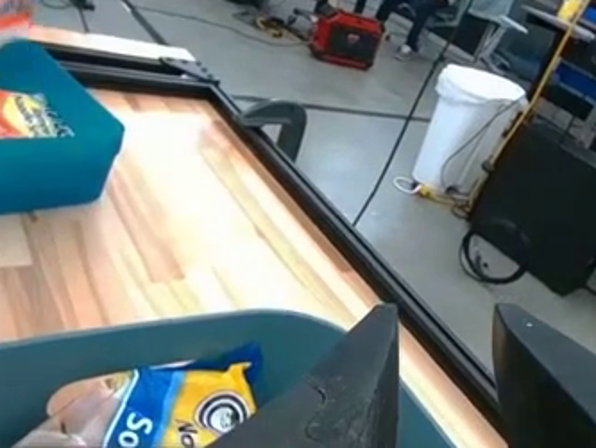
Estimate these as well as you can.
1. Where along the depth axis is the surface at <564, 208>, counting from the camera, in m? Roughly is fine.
2.26 meters
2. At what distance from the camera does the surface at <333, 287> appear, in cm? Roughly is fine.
51 centimeters
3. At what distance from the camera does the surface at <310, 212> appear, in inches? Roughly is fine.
24 inches
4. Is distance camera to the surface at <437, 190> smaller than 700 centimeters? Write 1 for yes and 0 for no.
1
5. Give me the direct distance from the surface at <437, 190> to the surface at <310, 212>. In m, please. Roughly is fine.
2.36 meters
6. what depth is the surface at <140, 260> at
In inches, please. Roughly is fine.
18 inches
